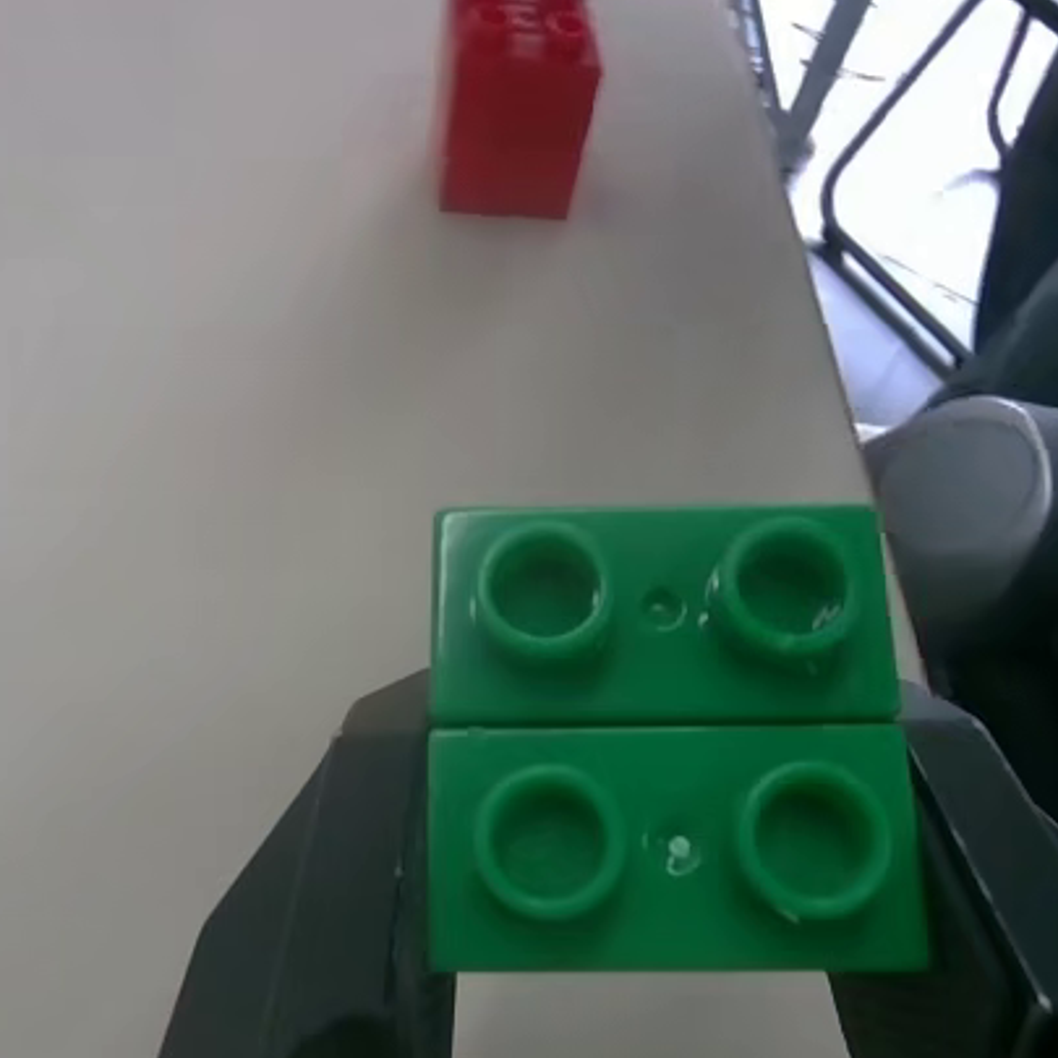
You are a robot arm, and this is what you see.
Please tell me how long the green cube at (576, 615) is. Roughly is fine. around 34 millimeters
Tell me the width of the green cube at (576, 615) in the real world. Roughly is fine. around 16 millimeters
